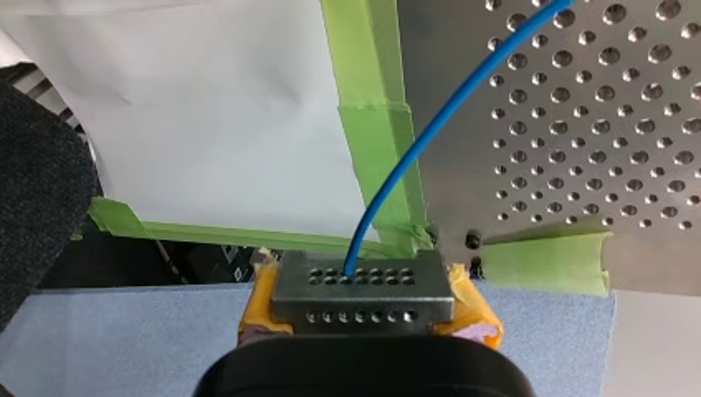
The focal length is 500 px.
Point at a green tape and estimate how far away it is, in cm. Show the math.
Pixel: (553, 265)
Opposite edges: (483, 264), (600, 264)
Size in the image = 600 − 483 = 117 px
Actual size ≈ 7.4 cm
Distance from the camera = focal length × actual size ÷ size in the image = 500 × 7.4 ÷ 117 = 31.6 cm
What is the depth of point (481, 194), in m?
0.31
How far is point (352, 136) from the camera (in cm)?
30.8
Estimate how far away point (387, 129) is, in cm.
29.6
